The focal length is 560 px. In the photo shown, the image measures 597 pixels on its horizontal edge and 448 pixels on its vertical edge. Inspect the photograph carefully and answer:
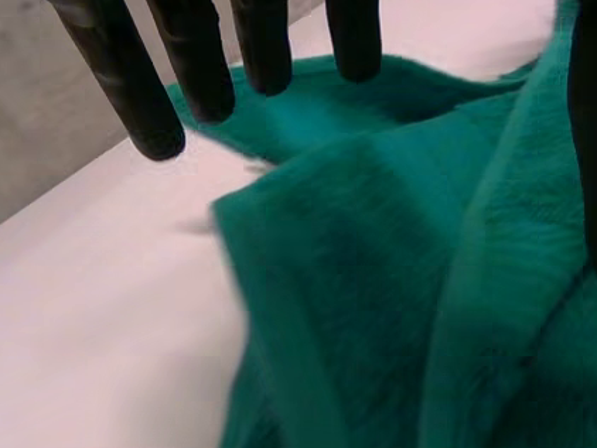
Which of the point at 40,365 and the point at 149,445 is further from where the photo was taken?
the point at 40,365

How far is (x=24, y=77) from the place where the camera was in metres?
0.634

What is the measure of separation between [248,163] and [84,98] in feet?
1.163

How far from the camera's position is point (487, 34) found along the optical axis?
0.412 m

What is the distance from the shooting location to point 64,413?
252mm

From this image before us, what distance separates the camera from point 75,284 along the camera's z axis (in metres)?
0.369

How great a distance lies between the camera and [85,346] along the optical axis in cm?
29.3

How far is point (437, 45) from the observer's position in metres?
0.441

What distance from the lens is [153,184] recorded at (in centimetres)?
47.2

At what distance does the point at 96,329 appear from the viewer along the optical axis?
303 millimetres

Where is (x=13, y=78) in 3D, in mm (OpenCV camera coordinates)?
(-300, -154, 627)

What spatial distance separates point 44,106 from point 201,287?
1.493 feet

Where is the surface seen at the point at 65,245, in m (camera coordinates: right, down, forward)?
(-0.177, 0.017, 0.445)

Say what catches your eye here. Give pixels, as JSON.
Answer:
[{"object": "green towel", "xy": [371, 329]}]

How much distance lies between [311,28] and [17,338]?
55.4 centimetres

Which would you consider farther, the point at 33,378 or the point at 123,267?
the point at 123,267

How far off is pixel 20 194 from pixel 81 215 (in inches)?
7.27

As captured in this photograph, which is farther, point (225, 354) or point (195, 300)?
point (195, 300)
